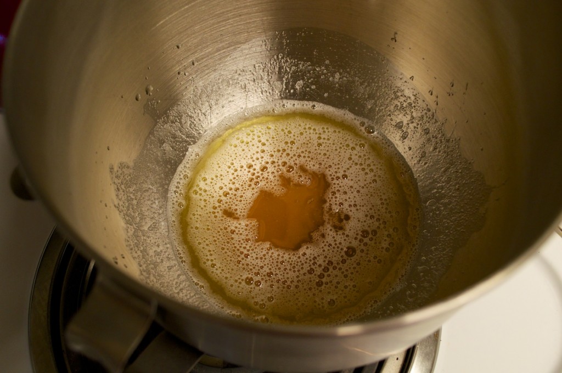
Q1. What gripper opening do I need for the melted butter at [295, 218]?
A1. approximately 0.115 m

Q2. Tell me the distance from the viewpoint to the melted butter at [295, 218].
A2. approximately 0.312 m

